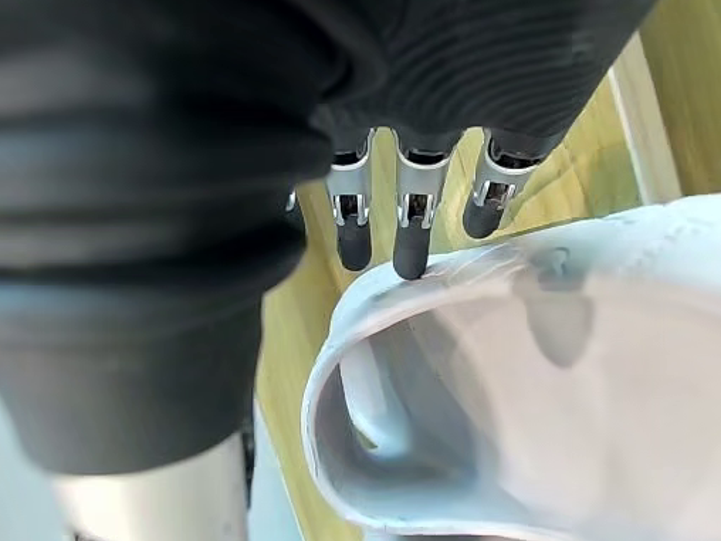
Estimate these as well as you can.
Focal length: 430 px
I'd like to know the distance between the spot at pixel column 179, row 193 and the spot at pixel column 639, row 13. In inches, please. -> about 2.5 in
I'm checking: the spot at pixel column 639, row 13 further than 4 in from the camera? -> no
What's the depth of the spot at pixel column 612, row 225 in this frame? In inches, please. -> about 5.3 in
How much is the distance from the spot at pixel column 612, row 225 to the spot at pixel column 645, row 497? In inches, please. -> about 4.0 in
